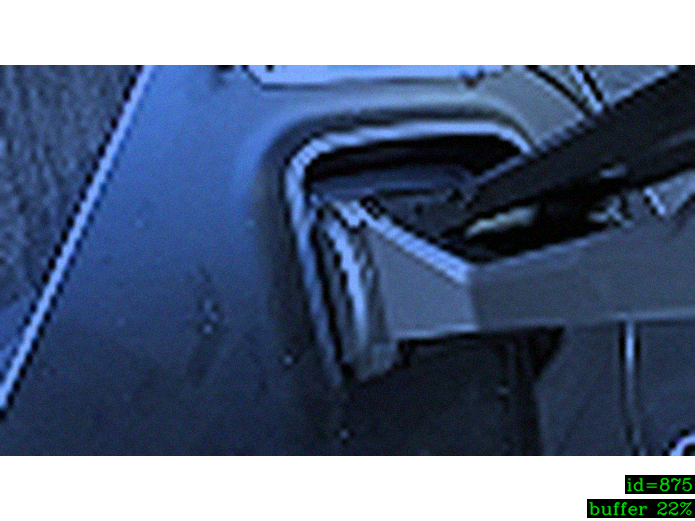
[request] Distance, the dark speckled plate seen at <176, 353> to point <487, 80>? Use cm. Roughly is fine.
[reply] around 35 centimetres
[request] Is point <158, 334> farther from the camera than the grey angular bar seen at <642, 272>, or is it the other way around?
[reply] point <158, 334>
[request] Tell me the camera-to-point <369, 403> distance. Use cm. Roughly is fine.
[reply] around 47 centimetres
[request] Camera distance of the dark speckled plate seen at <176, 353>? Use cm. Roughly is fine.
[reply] around 39 centimetres
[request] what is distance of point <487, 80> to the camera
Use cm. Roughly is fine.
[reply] around 48 centimetres
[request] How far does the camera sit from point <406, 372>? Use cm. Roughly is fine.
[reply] around 48 centimetres
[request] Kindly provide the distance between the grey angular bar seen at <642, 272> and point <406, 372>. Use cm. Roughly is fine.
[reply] around 32 centimetres
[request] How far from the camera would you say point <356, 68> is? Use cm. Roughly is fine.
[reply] around 44 centimetres
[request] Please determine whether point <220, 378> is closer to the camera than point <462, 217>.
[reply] nope
